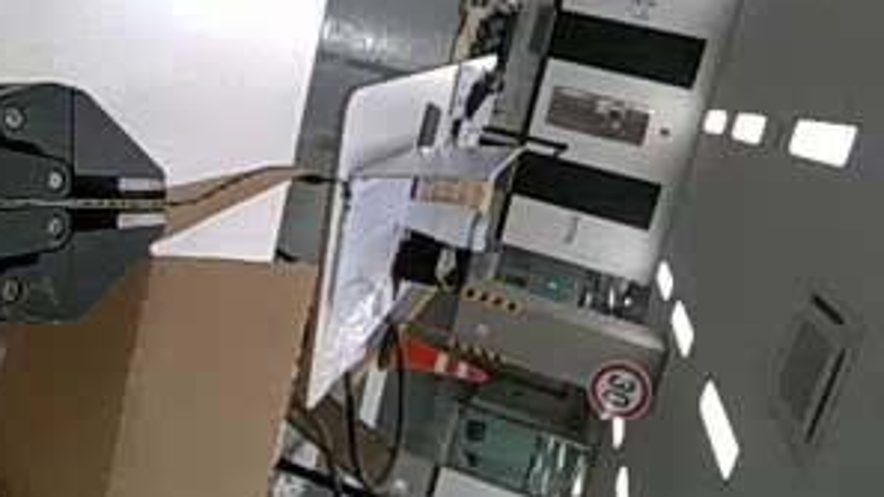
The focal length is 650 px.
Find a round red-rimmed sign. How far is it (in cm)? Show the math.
Position in the image: (620, 391)
Edge pixels: (590, 391), (650, 391)
Apparent size = 650 - 590 = 60 px
Real size ~ 43.2 cm
Distance = focal length * real size / apparent size = 650 * 43.2 / 60 = 468.0 cm
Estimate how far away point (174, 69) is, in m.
0.408
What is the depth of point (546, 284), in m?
11.087
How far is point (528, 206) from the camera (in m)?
11.013
